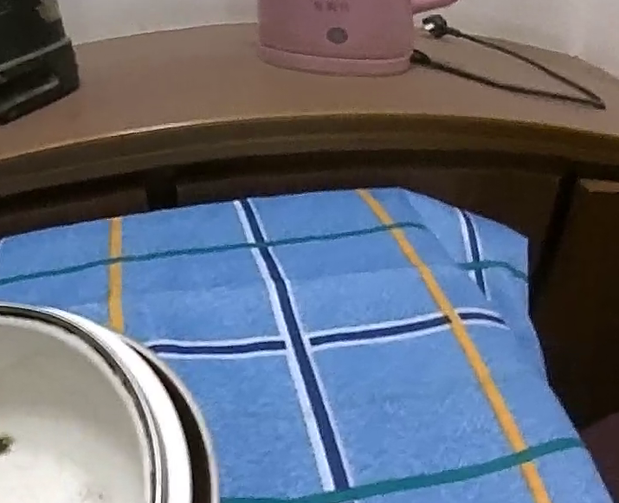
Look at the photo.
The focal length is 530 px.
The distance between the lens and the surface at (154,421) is 11.1cm.
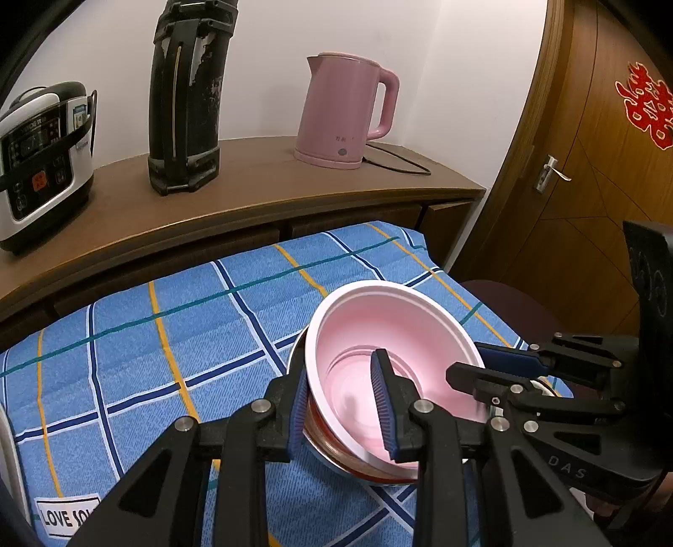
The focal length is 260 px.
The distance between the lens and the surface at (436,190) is 51.9cm.
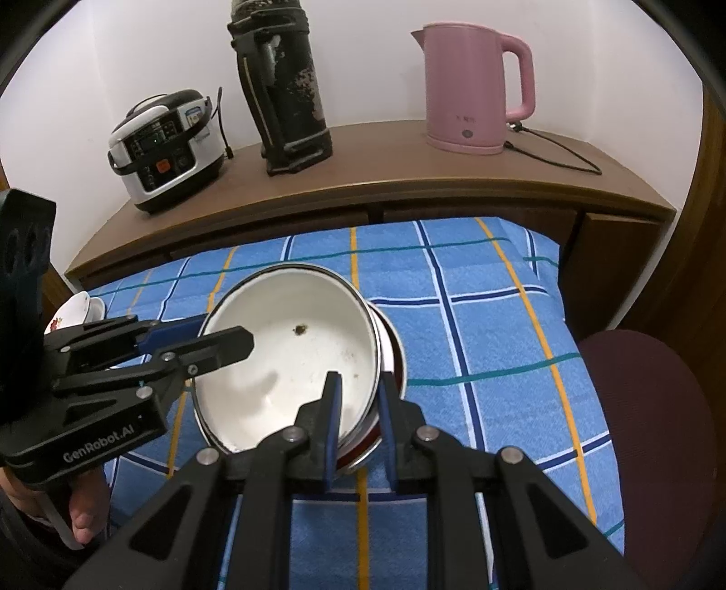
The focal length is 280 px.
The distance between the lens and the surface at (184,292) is 29.2cm.
